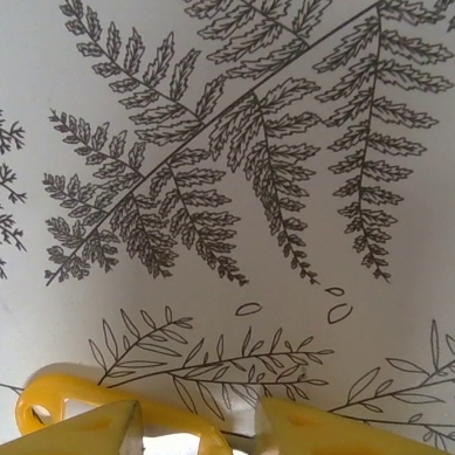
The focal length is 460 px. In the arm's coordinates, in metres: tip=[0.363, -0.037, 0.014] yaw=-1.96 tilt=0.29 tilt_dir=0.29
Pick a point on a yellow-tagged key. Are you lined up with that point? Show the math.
Yellow-tagged key: at (167, 443)
Where the gripper would land: (200, 413)
Gap right in the picture ≈ -0.007 m
Gap up in the picture ≈ -0.007 m
Picture right, in the arm's axes = (cos(yaw), sin(yaw)) = (cos(-1.96), sin(-1.96)) = (-0.379, -0.925)
Picture up, in the arm's axes = (-sin(yaw), cos(yaw)) = (0.925, -0.379)
Move = gap right × picture right + gap up × picture up = -0.007 × (-0.379, -0.925) + (-0.007) × (0.925, -0.379) = (-0.004, 0.009) m
Target = tip + move = (0.363, -0.037) + (-0.004, 0.009) = (0.359, -0.028) m
Distance to move = √((-0.004)² + 0.009²) = 0.010 m
Lined up (within 0.02 m)? 0.010 < 0.02, so yes
